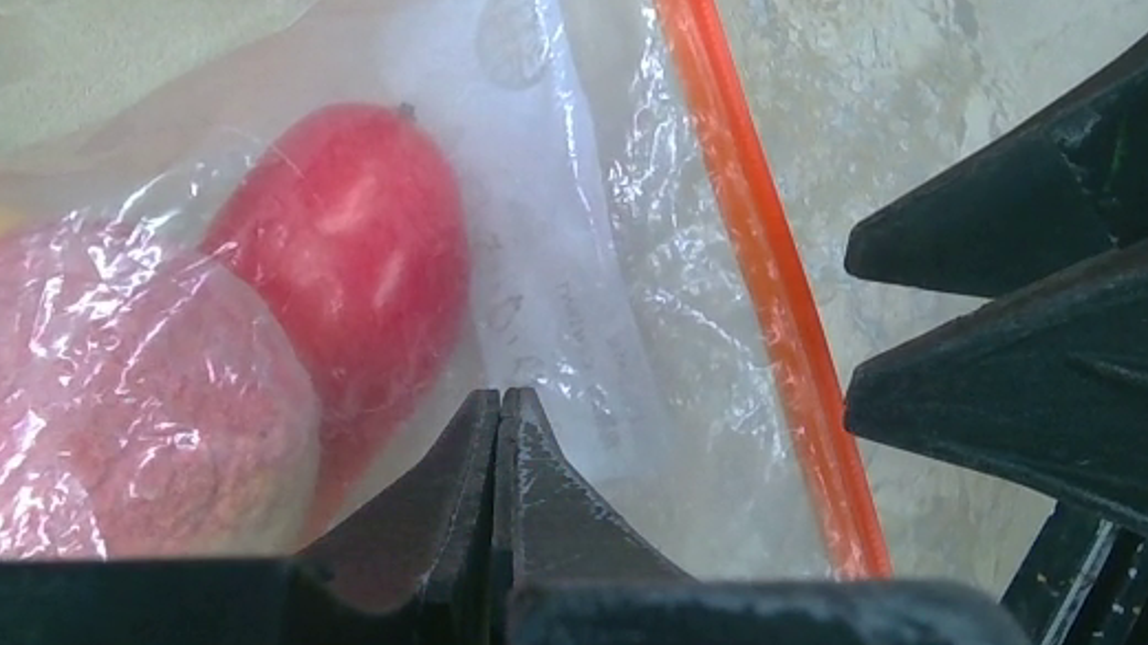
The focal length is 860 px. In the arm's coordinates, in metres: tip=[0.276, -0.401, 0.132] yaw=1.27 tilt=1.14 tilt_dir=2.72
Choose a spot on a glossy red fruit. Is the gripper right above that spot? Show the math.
Glossy red fruit: pixel (344, 227)
Going straight down, the gripper lands at: (417, 455)
Offset right in the image: about -0.028 m
Offset up in the image: about 0.044 m
Image right, in the arm's axes = (cos(yaw), sin(yaw)) = (cos(1.27), sin(1.27)) = (0.296, 0.955)
Image up, in the arm's axes = (-sin(yaw), cos(yaw)) = (-0.955, 0.296)
Move = offset right * image right + offset up * image up = -0.028 * (0.296, 0.955) + 0.044 * (-0.955, 0.296) = (-0.050, -0.014) m
Goal = tip + move = (0.276, -0.401) + (-0.050, -0.014) = (0.226, -0.415) m
Distance to move = sqrt((-0.050)^2 + (-0.014)^2) = 0.052 m
Lined up (within 0.02 m)? 0.052 >= 0.02, so no
